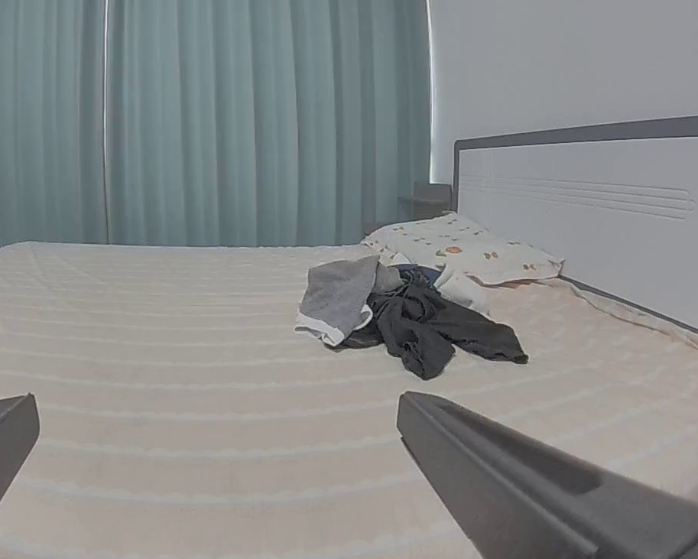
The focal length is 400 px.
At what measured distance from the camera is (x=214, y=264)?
1.328m

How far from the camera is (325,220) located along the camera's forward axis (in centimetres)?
205.4

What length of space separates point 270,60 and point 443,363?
5.507ft

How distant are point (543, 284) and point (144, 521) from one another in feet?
3.895

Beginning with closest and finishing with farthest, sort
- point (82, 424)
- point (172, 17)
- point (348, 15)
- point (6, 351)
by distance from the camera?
point (82, 424) < point (6, 351) < point (172, 17) < point (348, 15)

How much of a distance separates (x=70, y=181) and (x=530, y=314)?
6.696 ft

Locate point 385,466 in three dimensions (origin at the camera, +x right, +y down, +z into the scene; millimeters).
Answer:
(51, 219, 472)

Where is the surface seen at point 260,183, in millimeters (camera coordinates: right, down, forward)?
(-430, -474, 1915)

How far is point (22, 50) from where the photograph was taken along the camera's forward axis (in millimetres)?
1368

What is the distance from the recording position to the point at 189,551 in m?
0.317

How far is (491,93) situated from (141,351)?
1.544 meters

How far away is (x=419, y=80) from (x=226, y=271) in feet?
4.843

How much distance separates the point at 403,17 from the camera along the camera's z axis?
187.3cm

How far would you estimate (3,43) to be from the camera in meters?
1.319

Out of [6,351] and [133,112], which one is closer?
[6,351]

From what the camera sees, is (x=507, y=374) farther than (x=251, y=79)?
No

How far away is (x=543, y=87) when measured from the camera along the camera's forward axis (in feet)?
4.012

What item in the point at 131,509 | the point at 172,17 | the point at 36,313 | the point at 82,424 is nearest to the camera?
the point at 131,509

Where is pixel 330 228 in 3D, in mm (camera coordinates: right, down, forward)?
(-90, -261, 2072)

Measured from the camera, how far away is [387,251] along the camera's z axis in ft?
5.029

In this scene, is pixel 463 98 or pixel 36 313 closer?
pixel 36 313

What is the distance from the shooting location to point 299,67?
1.805 meters

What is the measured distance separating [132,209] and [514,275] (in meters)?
1.708
